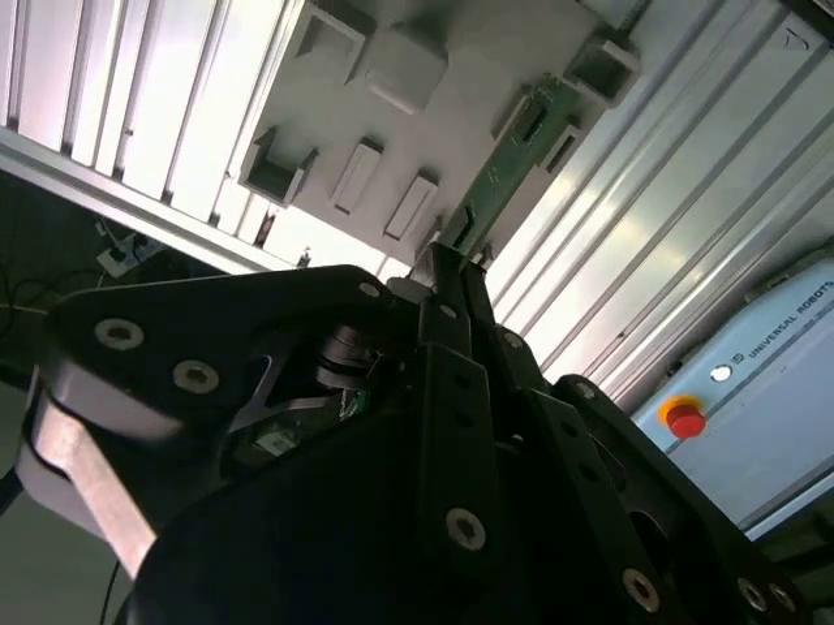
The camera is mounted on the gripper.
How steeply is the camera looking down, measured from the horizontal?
57°.
